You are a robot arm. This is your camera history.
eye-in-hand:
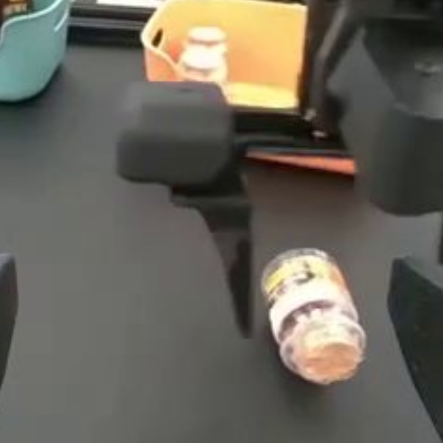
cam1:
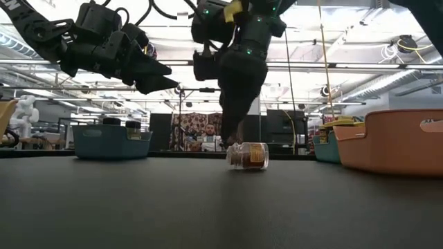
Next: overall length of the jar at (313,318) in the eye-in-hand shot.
Approximately 65 mm
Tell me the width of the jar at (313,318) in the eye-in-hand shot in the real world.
Approximately 39 mm
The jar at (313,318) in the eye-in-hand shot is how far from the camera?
Approximately 277 mm
